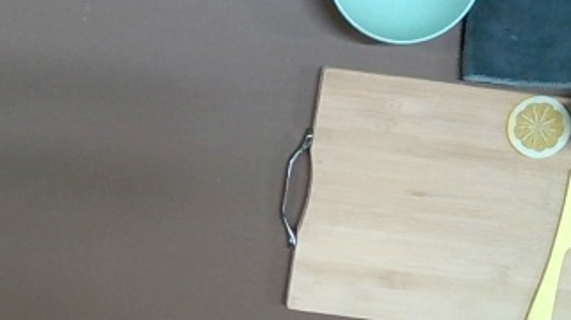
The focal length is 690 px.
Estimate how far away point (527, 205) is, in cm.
64.1
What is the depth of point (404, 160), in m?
0.64
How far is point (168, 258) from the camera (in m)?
0.67
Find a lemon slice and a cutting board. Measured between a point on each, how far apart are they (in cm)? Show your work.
Lemon slice: at (541, 118), depth ≈ 62.8 cm
Cutting board: at (426, 226), depth ≈ 64.6 cm
Offset across the image ≈ 14.4 cm
Depth offset = 64.6 − 62.8 = 1.8 cm
Straight-line distance = √(offset across the image² + depth offset²) = √(14.4² + 1.8²) = 14.5 cm
